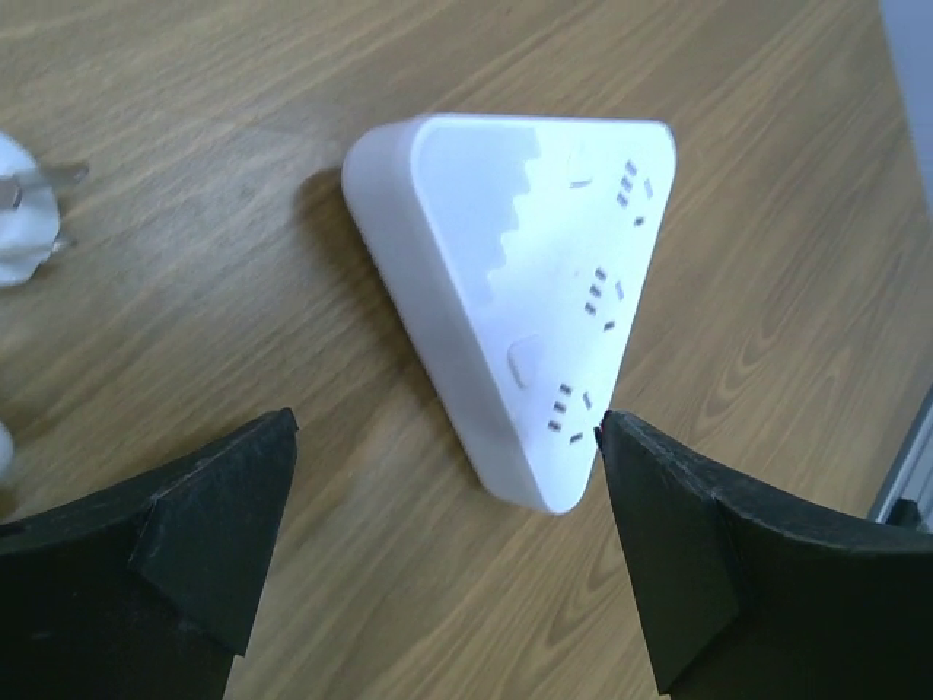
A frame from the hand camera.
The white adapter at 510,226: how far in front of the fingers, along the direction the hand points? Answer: 1.9 inches
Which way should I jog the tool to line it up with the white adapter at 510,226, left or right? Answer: Right
